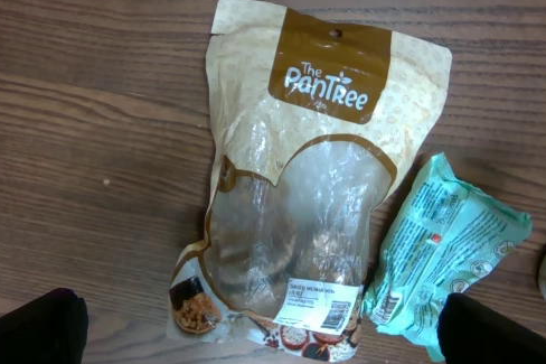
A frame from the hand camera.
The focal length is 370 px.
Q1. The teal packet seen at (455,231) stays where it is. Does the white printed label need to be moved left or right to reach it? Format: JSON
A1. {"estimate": "right"}

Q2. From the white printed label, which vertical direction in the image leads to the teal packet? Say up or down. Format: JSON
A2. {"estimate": "up"}

